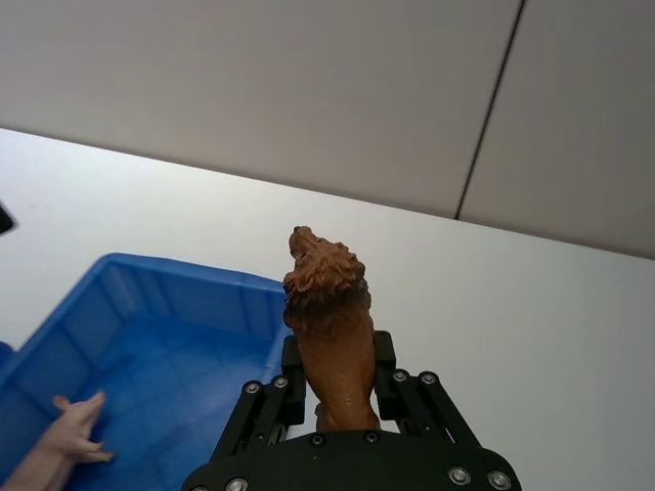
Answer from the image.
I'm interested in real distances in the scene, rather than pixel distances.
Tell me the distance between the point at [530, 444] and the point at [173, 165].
approx. 52.9 cm
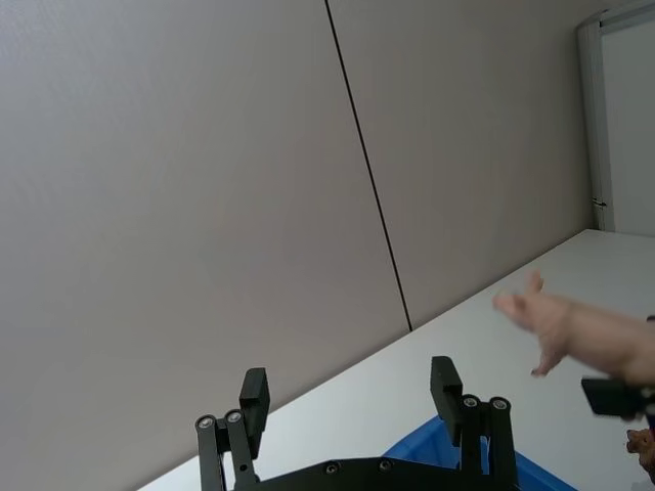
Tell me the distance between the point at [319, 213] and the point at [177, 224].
approx. 17.4 cm
